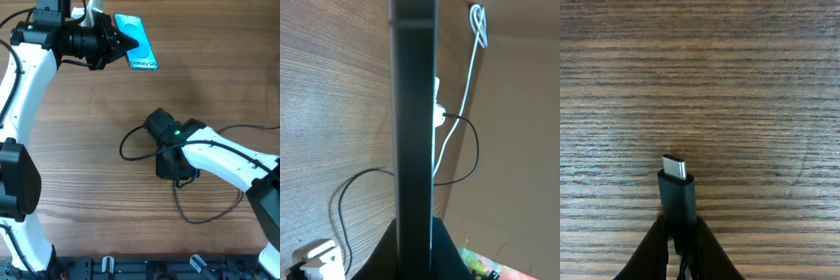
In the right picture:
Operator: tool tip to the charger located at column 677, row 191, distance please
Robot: 22mm.
